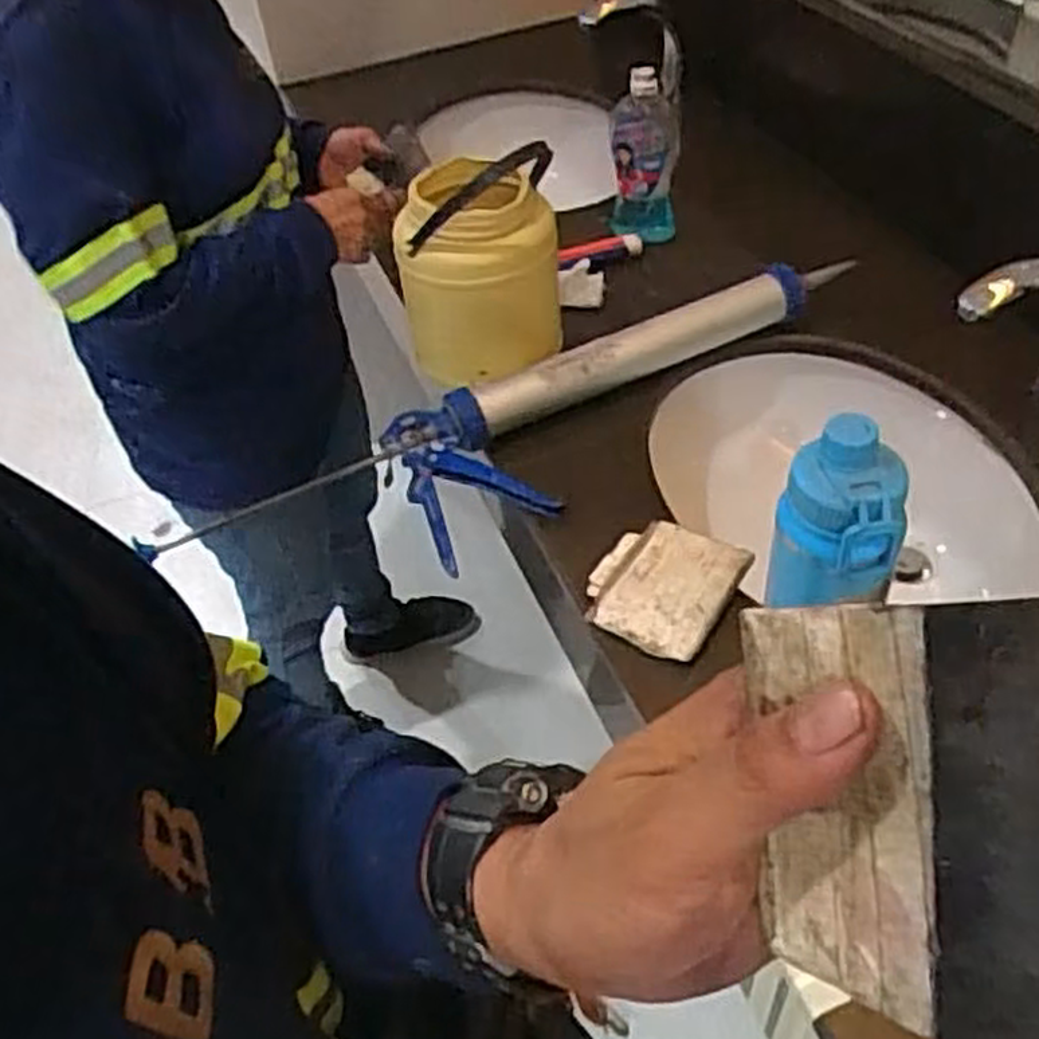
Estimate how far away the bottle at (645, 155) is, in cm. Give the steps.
Edge pixels: (646, 65), (646, 245)
True size: about 21.5 cm
Apparent size = 245 - 65 = 180 px
Focal length: about 1000 px
Distance from the camera = focal length * true size / apparent size = 1000 * 21.5 / 180 = 119.4 cm
